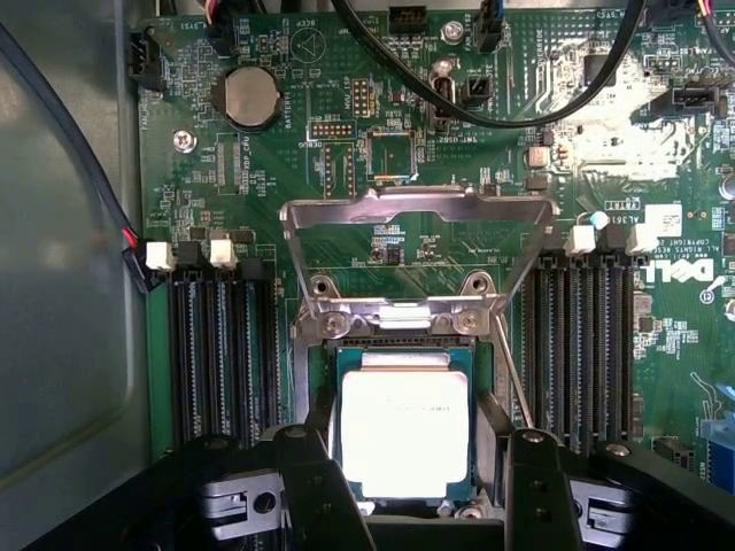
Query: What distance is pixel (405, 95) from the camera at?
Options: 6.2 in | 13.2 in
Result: 6.2 in
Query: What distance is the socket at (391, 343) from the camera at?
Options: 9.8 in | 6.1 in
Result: 6.1 in
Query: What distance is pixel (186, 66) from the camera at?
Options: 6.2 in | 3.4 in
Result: 6.2 in
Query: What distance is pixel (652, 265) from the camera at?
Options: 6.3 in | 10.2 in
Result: 6.3 in
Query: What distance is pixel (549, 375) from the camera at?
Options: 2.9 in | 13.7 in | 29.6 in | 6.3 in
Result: 6.3 in
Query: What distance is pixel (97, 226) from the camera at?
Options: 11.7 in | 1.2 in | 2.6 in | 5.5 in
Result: 5.5 in
